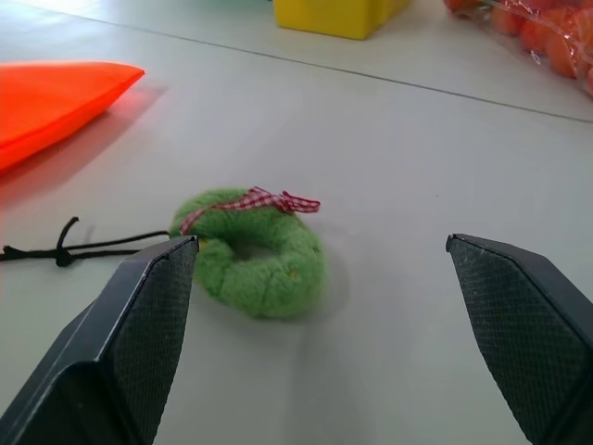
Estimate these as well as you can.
By my estimate, the point at x=123, y=302 is six centimetres from the camera.
In camera coordinates, the point at x=261, y=245 has a depth of fifteen centimetres.
The straight-line distance between the point at x=537, y=273 and the point at x=123, y=302 is eight centimetres.
Along the camera's viewing axis, the point at x=260, y=255 is fifteen centimetres out.
The point at x=496, y=330 is at a depth of eight centimetres.
From the lens, the point at x=43, y=174 is about twenty-three centimetres away.
Measured from the camera, the point at x=537, y=273 is seven centimetres away.
distance from the point at x=260, y=255 to the point at x=43, y=174 is roughly seventeen centimetres
